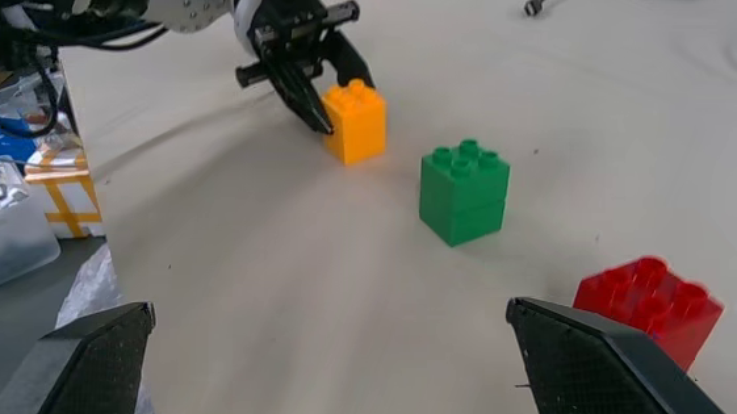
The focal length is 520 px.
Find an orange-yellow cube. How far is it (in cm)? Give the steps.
Location: (356, 108)
Endpoints: (352, 80), (357, 161)
Size in the image = √((357 - 352)² + (161 - 80)²) = 81 px
Real size ≈ 4.9 cm
Distance = focal length · real size / size in the image = 520 · 4.9 / 81 = 31.5 cm
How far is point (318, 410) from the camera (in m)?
0.195
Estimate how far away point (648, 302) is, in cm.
16.7
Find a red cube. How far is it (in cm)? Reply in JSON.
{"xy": [639, 295], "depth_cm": 17.4}
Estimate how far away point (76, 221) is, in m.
1.483
